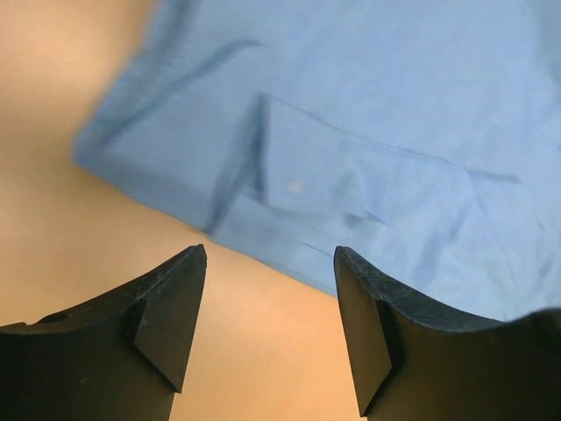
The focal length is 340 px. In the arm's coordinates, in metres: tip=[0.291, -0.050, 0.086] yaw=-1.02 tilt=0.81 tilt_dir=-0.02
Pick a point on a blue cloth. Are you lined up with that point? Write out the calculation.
Blue cloth: pixel (388, 129)
Where the gripper would land if lowered vertically: (215, 219)
Error right in the picture ≈ 0.133 m
Error up in the picture ≈ 0.054 m
Picture right, in the arm's axes = (cos(yaw), sin(yaw)) = (cos(-1.02), sin(-1.02)) = (0.523, -0.852)
Picture up, in the arm's axes = (-sin(yaw), cos(yaw)) = (0.852, 0.523)
Move = error right × picture right + error up × picture up = 0.133 × (0.523, -0.852) + 0.054 × (0.852, 0.523) = (0.116, -0.085) m
Target = tip + move = (0.291, -0.050) + (0.116, -0.085) = (0.407, -0.135) m
Length of the move = √(0.116² + (-0.085)²) = 0.144 m
Lined up (within 0.02 m)? 0.144 ≥ 0.02, so no
